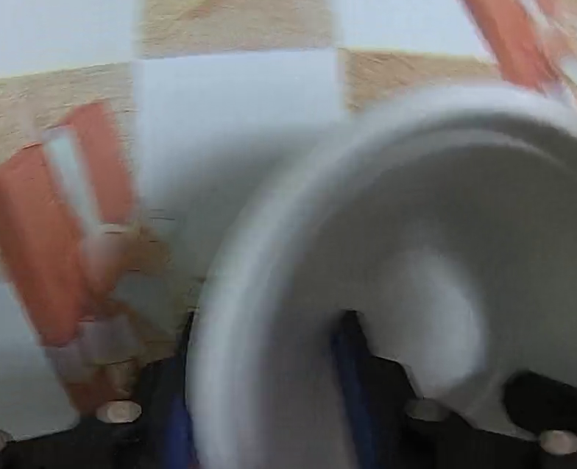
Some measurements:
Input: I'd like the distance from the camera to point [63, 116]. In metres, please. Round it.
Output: 0.12
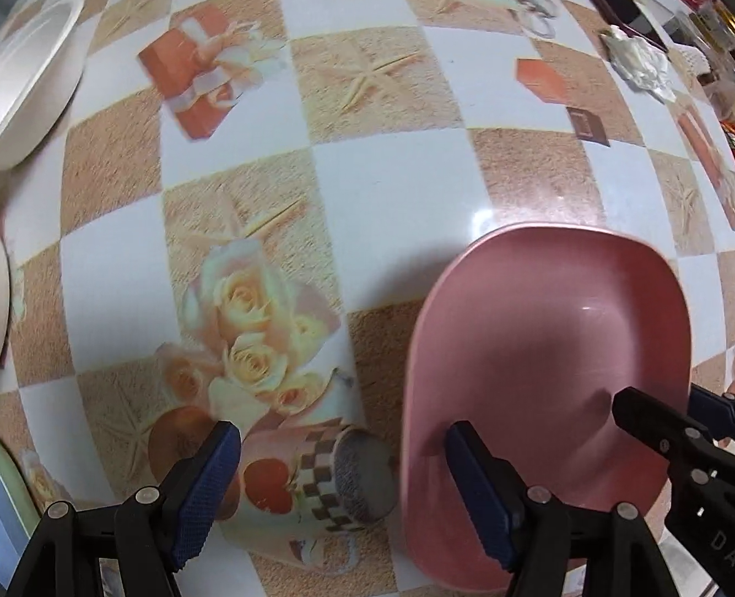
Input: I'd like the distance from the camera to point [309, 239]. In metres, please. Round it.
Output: 0.12
